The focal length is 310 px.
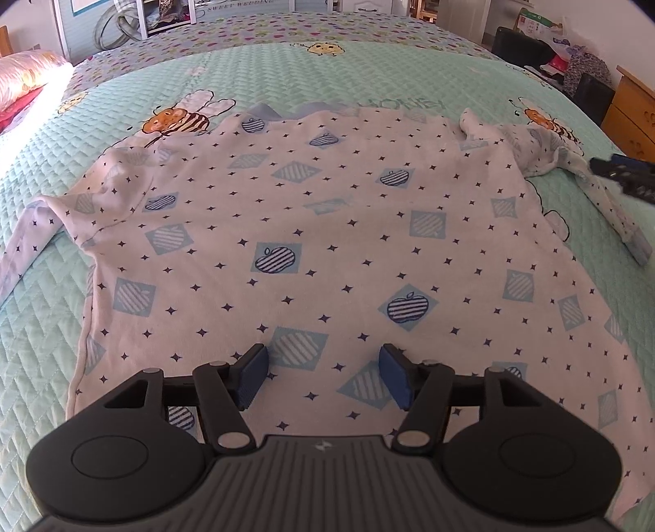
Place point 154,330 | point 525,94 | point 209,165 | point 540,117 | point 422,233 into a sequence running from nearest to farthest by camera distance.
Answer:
point 154,330
point 422,233
point 209,165
point 540,117
point 525,94

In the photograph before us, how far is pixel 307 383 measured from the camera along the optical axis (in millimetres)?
140

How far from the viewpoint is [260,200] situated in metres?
0.210

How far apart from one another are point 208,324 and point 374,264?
101 millimetres

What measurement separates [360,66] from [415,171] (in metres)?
0.327

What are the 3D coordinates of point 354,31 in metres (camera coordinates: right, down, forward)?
(0.092, -0.703, 0.660)

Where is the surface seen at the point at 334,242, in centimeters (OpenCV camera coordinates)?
(0.7, -2.2, 18.8)

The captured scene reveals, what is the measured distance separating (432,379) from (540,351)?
0.368 ft

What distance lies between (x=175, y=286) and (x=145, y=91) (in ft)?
1.454

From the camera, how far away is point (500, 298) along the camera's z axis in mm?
167

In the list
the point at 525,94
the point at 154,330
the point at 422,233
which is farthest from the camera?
the point at 525,94

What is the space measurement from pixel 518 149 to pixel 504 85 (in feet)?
1.202

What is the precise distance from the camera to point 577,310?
15.8 cm

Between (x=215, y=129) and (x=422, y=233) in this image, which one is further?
(x=215, y=129)

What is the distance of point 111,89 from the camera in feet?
1.408

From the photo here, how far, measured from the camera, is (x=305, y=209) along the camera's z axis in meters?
0.204

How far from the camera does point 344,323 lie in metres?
0.158

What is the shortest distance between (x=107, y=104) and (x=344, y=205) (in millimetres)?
501

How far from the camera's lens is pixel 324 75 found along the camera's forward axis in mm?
388

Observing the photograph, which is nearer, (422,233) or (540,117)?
(422,233)

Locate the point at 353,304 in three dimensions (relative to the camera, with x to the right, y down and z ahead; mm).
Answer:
(17, 15, 164)

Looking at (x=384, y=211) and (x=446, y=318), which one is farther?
(x=384, y=211)

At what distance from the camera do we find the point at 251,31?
663 mm
